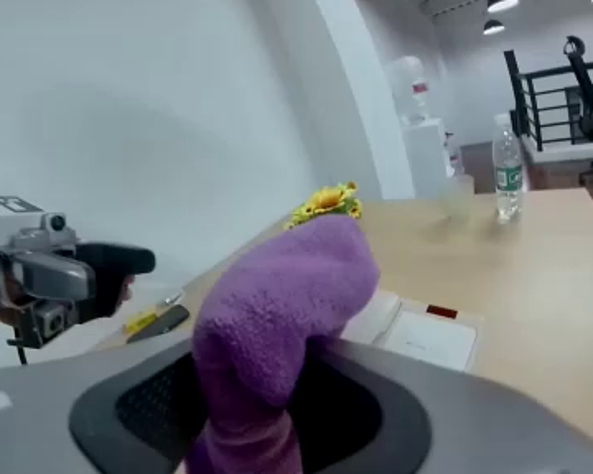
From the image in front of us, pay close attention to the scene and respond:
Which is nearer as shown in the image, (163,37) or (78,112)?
(78,112)

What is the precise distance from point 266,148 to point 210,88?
0.33 meters

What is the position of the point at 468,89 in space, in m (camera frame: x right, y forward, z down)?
(3.563, 4.109, -2.814)

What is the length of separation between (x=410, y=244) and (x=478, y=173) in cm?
312.8

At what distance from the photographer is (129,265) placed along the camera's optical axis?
0.21 meters

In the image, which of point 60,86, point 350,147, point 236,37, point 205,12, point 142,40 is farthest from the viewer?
point 350,147

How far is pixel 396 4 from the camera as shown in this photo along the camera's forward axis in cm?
292.8

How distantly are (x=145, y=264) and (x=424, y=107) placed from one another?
188.9 centimetres

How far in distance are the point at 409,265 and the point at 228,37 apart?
104.9 centimetres

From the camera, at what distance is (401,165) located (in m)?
1.44

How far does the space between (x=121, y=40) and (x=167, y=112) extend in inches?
11.54

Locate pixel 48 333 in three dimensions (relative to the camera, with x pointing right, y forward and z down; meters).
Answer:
(-0.234, 0.165, 0.103)

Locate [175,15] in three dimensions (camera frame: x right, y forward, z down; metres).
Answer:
(-0.415, 0.633, -0.809)

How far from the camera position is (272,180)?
1.01 meters

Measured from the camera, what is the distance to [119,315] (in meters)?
0.59

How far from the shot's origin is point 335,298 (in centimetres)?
9.6

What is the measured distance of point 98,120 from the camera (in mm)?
513

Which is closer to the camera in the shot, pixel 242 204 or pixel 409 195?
pixel 242 204

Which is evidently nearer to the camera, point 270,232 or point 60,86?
point 60,86

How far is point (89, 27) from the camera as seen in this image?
436mm

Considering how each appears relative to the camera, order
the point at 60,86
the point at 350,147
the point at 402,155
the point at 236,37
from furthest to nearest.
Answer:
the point at 402,155 → the point at 350,147 → the point at 236,37 → the point at 60,86

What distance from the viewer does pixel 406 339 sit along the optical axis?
0.960ft

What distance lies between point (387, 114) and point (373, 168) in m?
0.42
